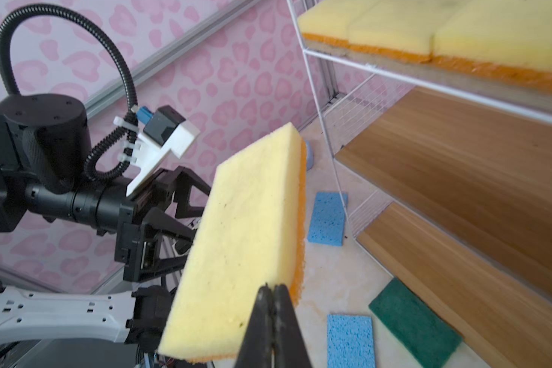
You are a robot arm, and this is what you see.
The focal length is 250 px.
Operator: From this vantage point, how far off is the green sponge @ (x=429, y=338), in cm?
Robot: 38.1
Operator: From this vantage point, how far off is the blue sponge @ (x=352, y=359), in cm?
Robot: 40.5
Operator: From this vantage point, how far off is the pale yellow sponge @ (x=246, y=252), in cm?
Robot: 11.4
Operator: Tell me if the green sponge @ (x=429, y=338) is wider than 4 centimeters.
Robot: Yes
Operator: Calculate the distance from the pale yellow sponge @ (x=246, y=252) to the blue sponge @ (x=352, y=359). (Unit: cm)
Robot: 41.8
